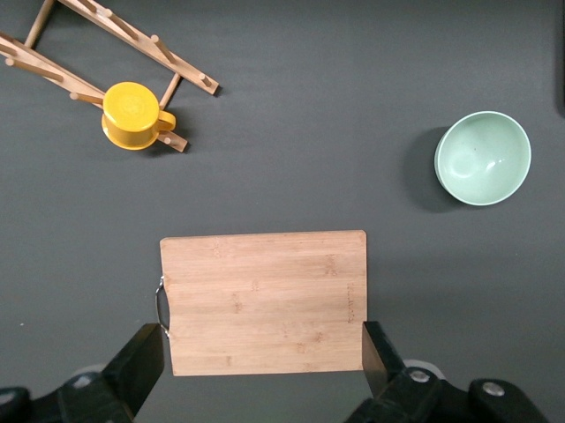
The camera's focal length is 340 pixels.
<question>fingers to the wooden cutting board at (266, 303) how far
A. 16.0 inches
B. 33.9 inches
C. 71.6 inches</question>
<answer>A</answer>
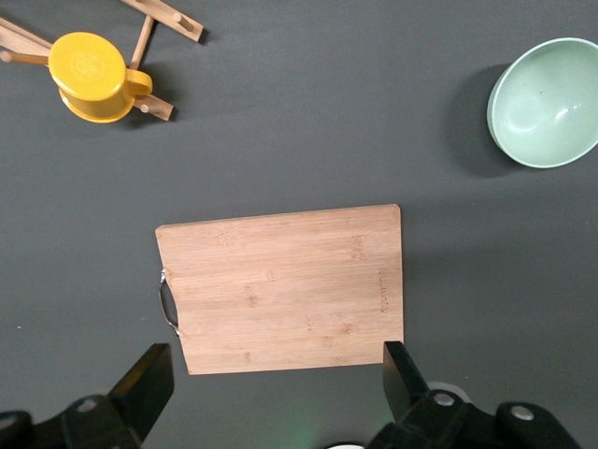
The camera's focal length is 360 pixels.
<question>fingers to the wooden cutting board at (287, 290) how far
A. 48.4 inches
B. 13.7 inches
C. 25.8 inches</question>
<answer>B</answer>
